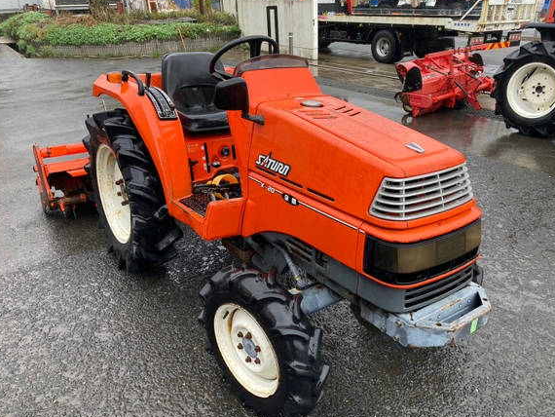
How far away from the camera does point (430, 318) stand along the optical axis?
7.25ft

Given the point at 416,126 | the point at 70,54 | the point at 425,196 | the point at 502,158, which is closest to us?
the point at 425,196

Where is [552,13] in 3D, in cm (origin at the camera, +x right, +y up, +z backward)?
(383, 272, -669)

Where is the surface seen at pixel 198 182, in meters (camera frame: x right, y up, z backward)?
(-0.55, 0.18, -3.38)

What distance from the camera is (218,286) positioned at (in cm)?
237

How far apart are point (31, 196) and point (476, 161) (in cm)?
504

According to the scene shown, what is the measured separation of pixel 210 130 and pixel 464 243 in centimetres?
188

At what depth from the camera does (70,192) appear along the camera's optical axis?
14.7ft

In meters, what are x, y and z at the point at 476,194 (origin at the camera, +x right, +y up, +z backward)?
(2.02, 0.14, -4.89)

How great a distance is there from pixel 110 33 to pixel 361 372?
48.5ft

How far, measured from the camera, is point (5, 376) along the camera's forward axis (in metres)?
2.65

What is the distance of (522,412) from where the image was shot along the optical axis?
2.41 m

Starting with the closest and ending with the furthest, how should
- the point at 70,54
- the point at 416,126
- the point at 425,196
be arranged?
the point at 425,196
the point at 416,126
the point at 70,54

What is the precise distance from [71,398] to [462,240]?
6.91 feet

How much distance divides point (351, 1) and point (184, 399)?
13.9m

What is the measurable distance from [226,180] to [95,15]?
1589cm

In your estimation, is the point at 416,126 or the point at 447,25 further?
the point at 447,25

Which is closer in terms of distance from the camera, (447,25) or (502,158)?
(502,158)

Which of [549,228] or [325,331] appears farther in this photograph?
[549,228]

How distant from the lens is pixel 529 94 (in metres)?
6.74

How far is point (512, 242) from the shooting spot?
3995 millimetres

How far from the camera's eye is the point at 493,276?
3534mm

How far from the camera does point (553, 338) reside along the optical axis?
9.52 ft
